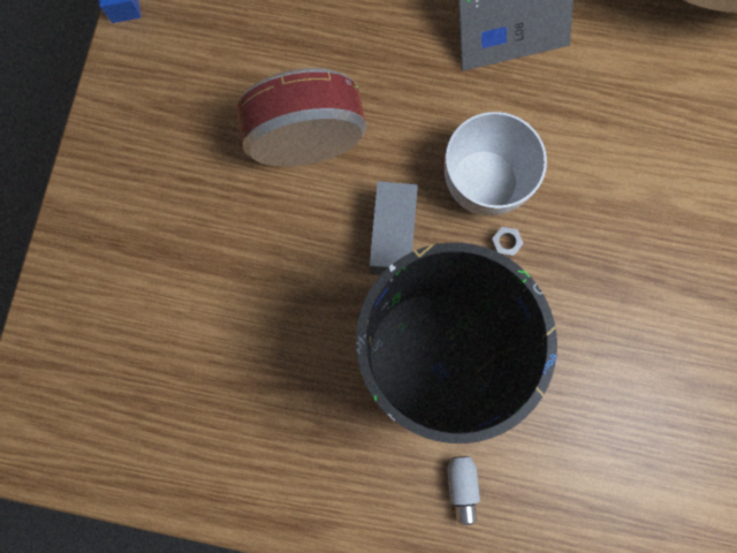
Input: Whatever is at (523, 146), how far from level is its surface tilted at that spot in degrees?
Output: 80
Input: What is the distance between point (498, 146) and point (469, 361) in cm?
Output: 15.7
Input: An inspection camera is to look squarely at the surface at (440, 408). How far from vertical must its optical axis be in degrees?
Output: 0
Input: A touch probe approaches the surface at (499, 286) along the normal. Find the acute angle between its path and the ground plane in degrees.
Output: 1
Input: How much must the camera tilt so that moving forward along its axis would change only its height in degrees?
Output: 10
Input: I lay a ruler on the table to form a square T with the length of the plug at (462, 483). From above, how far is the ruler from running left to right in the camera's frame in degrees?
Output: 5
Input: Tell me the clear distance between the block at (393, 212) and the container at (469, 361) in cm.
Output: 0.9
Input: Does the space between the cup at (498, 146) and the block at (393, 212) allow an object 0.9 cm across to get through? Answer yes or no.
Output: yes
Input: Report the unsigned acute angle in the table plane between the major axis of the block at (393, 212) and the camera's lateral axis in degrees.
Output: 85
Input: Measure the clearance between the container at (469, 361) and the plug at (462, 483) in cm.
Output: 2.0
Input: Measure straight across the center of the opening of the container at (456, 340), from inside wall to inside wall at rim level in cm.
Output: 9.3
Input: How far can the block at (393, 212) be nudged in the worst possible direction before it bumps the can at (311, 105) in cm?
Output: 3.2
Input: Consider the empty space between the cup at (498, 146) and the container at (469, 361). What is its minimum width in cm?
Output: 5.0
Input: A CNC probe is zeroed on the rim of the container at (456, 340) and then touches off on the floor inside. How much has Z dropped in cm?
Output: 12.8
